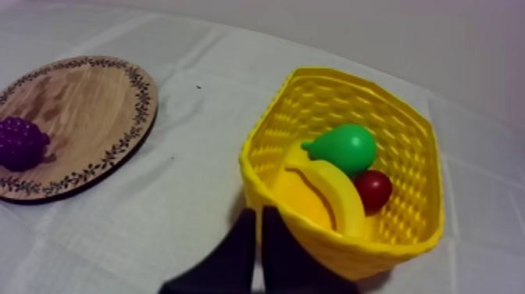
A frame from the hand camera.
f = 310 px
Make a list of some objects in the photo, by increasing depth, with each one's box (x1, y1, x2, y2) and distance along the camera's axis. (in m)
1. purple toy grapes: [0, 117, 50, 171]; 0.256 m
2. red toy fruit: [354, 170, 392, 212]; 0.317 m
3. yellow toy banana: [286, 160, 365, 237]; 0.318 m
4. green toy pear: [302, 124, 377, 176]; 0.330 m
5. yellow basket: [240, 68, 445, 280]; 0.360 m
6. round wooden board: [0, 56, 158, 203]; 0.363 m

